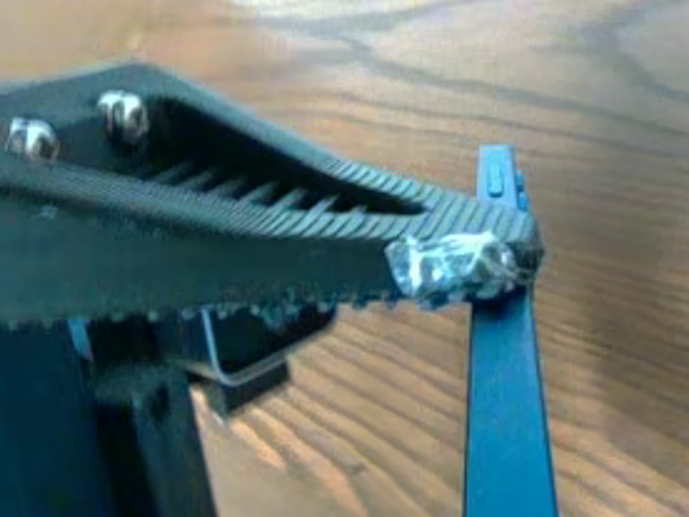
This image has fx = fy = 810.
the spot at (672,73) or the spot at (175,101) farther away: The spot at (672,73).
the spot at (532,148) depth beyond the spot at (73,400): 25.0 cm.
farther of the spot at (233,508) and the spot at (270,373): The spot at (233,508).
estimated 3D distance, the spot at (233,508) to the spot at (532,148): 23.1 cm.
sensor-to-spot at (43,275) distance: 9.6 cm.
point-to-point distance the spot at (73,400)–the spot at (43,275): 4.6 cm.
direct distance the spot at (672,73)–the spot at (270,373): 24.9 cm.
